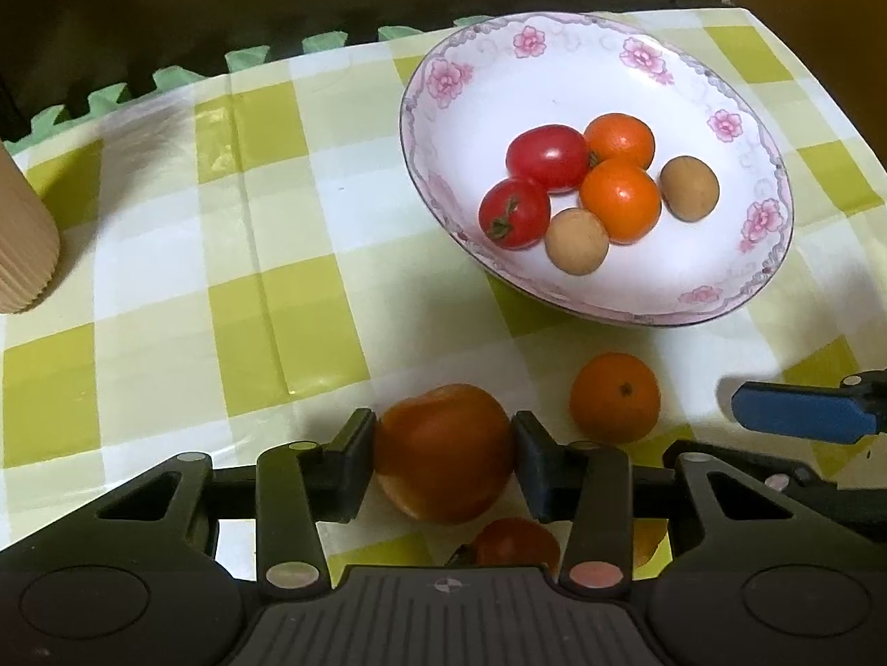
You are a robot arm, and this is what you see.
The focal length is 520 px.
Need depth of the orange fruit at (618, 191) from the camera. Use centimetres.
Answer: 19.1cm
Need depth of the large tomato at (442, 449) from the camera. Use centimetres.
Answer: 12.8cm
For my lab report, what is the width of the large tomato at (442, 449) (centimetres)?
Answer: 3.8cm
